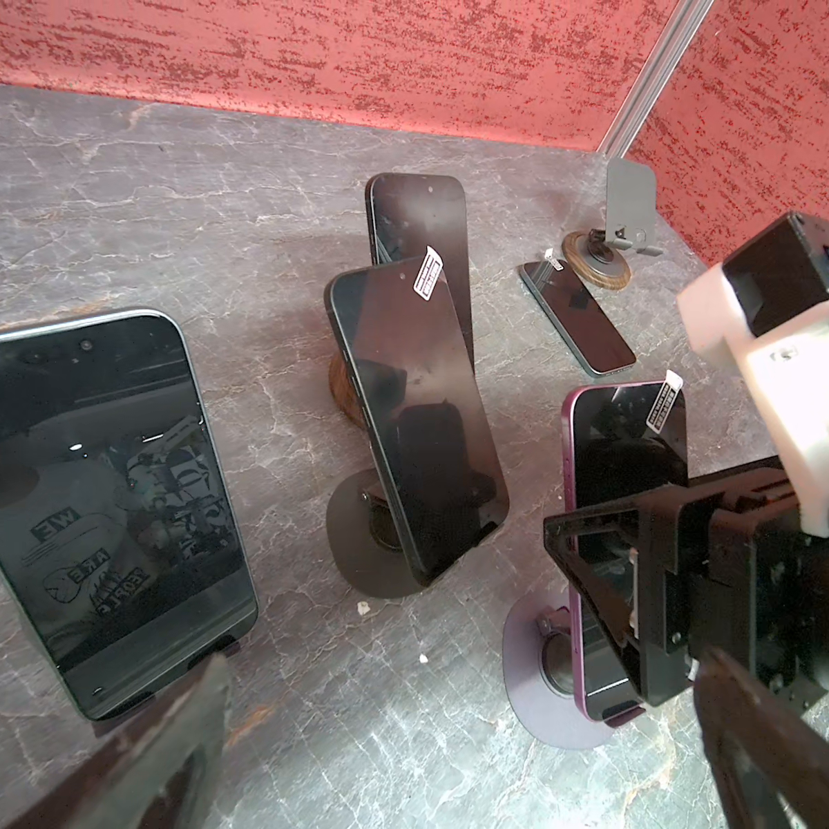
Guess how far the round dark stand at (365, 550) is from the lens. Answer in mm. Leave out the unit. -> 287
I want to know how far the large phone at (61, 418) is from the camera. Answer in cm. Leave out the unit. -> 15.1
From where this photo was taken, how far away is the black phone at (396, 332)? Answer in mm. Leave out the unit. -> 231
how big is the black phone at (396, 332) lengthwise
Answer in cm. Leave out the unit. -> 14.5
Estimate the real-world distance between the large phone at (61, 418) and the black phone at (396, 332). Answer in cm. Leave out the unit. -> 13.2
